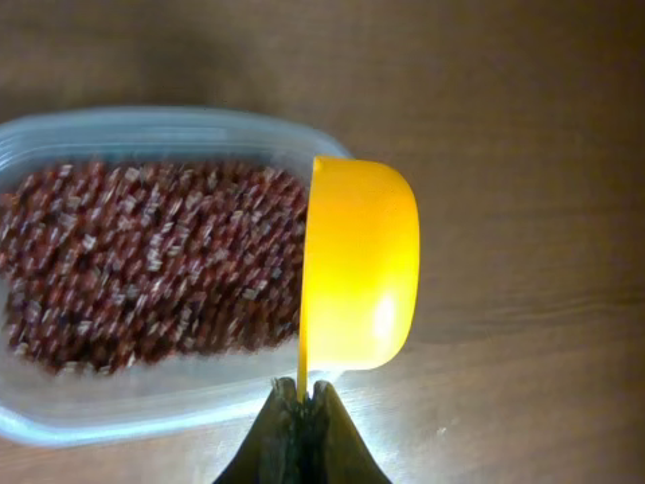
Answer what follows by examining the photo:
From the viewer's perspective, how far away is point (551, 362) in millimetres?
345

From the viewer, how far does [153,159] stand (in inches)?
6.91

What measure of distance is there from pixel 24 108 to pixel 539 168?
1.061 ft

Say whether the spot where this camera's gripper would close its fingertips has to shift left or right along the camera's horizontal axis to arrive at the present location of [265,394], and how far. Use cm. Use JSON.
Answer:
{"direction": "left", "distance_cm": 2.1}

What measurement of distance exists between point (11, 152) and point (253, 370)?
0.419 feet

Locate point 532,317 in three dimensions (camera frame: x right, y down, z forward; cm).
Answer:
(15.8, 5.7, 33.2)

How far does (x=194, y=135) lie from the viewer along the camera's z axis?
0.160 meters

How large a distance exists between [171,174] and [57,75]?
0.083 meters

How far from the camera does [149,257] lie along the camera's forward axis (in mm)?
183

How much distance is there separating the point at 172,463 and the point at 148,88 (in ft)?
0.664

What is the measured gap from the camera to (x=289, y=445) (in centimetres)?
6.9

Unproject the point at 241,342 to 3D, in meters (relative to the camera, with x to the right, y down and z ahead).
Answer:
(-0.039, 0.047, 0.205)

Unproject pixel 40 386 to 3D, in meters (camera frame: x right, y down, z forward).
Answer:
(-0.107, 0.055, 0.162)

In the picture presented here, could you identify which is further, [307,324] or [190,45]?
[190,45]

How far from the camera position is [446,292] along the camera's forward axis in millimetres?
300

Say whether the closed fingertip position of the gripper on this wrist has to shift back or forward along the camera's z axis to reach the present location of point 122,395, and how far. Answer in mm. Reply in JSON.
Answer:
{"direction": "forward", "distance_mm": 78}

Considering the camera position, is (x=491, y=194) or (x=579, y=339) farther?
(x=579, y=339)

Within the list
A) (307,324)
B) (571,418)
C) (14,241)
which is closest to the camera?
(307,324)

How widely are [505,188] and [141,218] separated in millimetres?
246

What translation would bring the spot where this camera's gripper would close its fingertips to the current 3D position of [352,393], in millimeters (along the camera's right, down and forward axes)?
(22, 62, 184)

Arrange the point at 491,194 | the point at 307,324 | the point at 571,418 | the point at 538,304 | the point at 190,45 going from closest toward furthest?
the point at 307,324
the point at 190,45
the point at 491,194
the point at 538,304
the point at 571,418

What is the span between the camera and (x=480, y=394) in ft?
1.049

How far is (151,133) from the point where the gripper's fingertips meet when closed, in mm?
111

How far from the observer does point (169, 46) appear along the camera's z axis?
0.221 metres

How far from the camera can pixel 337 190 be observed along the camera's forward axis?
112 mm

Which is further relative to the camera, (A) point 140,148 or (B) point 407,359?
(B) point 407,359

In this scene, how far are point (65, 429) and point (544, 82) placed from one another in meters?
0.353
